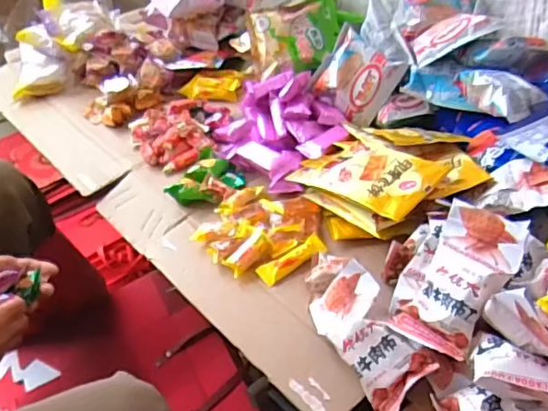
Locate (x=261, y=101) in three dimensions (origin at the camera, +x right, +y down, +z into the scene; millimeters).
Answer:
(-19, -152, 804)

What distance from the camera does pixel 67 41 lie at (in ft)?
3.126

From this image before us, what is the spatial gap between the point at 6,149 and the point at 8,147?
0.018 m

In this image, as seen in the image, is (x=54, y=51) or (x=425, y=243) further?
(x=54, y=51)

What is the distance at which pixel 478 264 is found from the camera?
0.487m

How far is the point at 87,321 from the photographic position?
101.6cm

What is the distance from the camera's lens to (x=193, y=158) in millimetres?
795

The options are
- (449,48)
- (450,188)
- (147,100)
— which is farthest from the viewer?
(147,100)

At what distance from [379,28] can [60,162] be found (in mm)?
513

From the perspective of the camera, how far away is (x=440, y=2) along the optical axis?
0.829m

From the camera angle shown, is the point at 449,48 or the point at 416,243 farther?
the point at 449,48

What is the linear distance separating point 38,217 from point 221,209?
0.330m

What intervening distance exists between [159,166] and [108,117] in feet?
0.528

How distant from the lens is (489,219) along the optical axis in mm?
489

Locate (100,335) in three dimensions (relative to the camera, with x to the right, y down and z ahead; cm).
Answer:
(-31.7, 23.9, 102.3)

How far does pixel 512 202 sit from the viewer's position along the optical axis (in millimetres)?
584

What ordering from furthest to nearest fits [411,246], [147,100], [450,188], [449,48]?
[147,100]
[449,48]
[450,188]
[411,246]

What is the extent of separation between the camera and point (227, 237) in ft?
2.133

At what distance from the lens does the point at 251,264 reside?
2.059 feet

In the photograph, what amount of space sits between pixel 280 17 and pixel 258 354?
0.564 meters

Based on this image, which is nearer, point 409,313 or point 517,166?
point 409,313

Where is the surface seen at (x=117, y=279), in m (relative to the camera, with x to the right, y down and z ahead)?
(-0.328, 0.156, 1.167)

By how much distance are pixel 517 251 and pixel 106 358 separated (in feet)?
2.601
